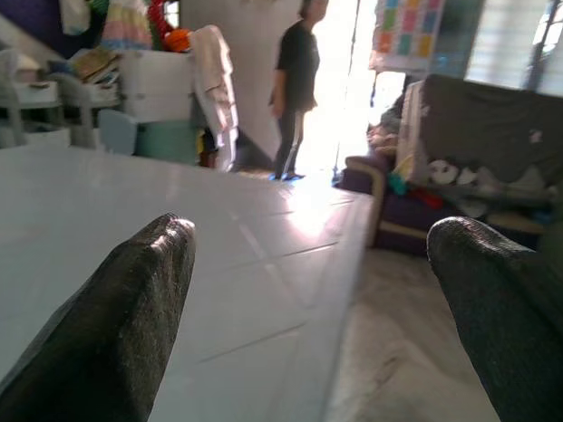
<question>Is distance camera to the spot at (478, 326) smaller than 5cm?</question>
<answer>no</answer>
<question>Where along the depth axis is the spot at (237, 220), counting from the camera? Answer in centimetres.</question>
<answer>49.0</answer>
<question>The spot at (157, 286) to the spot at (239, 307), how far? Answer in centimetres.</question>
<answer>24.9</answer>
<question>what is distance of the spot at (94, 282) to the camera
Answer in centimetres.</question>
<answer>6.9</answer>
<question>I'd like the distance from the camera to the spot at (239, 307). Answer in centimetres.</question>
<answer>31.4</answer>
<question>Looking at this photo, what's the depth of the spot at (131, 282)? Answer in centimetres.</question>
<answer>6.7</answer>
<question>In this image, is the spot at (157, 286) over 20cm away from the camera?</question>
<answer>no</answer>
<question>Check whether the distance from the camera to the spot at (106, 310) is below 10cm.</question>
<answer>yes</answer>
